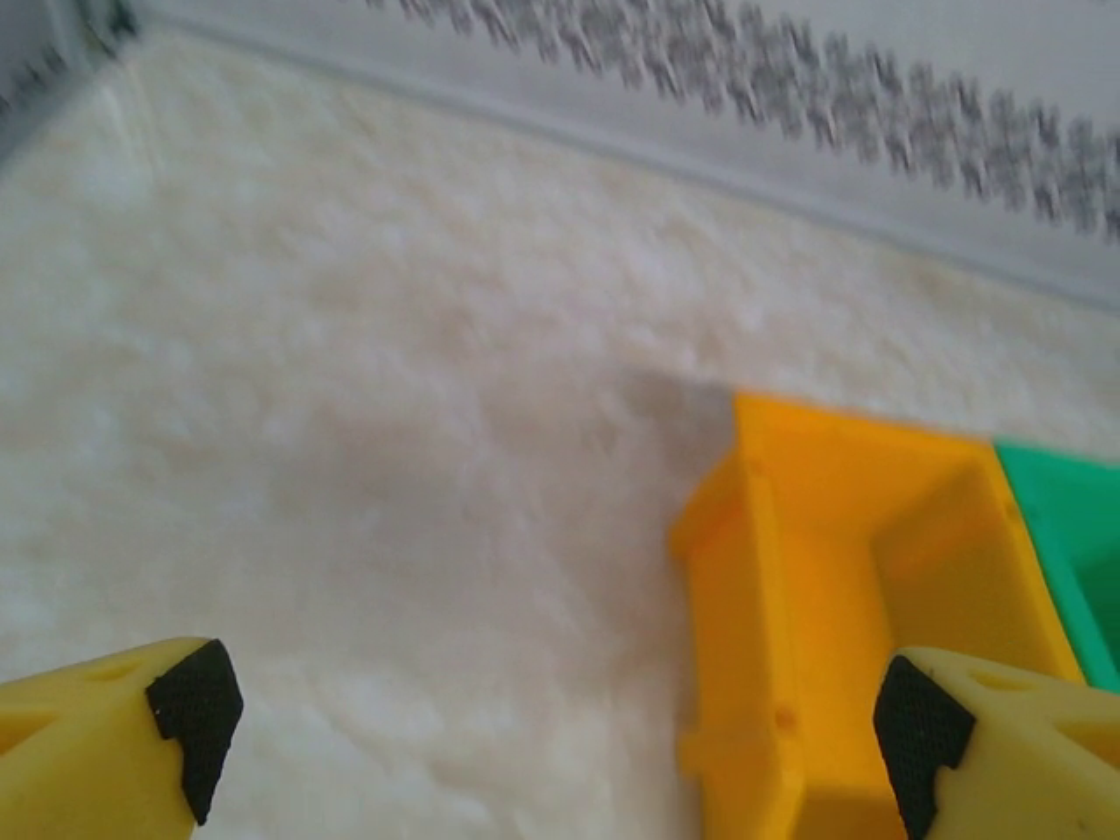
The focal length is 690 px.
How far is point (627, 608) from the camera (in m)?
0.294
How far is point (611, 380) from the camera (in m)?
0.365
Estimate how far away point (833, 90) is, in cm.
45.6
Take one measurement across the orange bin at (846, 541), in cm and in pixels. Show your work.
Physical size ≈ 13.1 cm
Opposite edges: (694, 623), (1052, 605)
Size in the image = sqrt((1052 - 694)^2 + (623 - 605)^2) = 358 px
